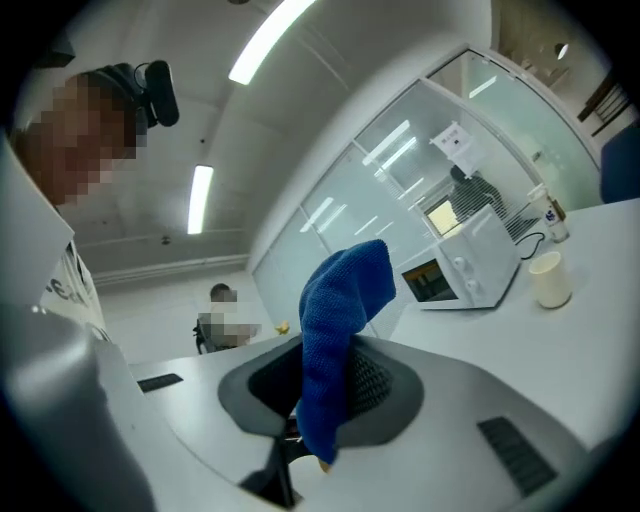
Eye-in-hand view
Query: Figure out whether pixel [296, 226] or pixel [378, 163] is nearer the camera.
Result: pixel [378, 163]
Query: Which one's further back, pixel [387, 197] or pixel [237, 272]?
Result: pixel [237, 272]
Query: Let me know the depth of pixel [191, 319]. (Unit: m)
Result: 2.17 metres
